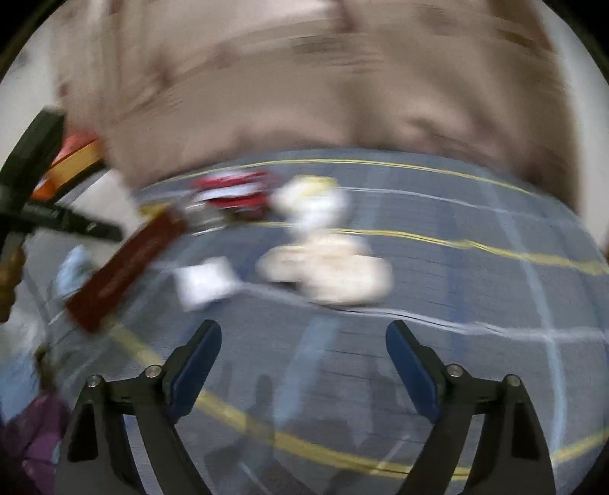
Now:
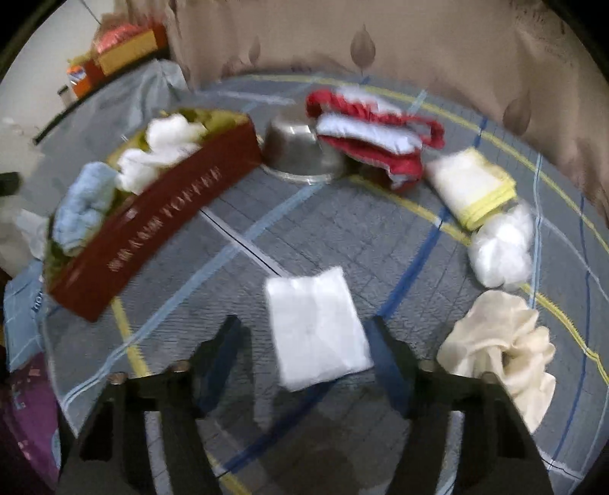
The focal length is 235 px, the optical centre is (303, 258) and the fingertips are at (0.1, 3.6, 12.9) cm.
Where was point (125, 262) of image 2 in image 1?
[110, 293]
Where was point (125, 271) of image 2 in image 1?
[110, 299]
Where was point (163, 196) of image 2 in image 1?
[127, 256]
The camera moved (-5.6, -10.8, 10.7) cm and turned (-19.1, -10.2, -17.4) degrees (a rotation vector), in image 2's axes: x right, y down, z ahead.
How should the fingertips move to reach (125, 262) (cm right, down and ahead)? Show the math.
Match in image 1: (110, 293)
Lens distortion: too large to triangulate
Estimated depth ≈ 14.6 cm
Right of the camera ≈ -14.0 cm
Down from the camera ≈ 0.3 cm
From the fingertips = (right, down, depth) − fingertips = (-14.0, 0.3, 14.6) − (0.1, 3.6, 12.9) = (-14.1, -3.3, 1.7) cm
Would closing now pinch that exact spot? no
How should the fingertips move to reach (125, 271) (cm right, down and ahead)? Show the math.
Match in image 1: (110, 299)
Lens distortion: too large to triangulate
Estimated depth ≈ 14.9 cm
Right of the camera ≈ -14.3 cm
Down from the camera ≈ 1.0 cm
From the fingertips = (right, down, depth) − fingertips = (-14.3, 1.0, 14.9) − (0.1, 3.6, 12.9) = (-14.4, -2.6, 2.0) cm
Would closing now pinch that exact spot? no
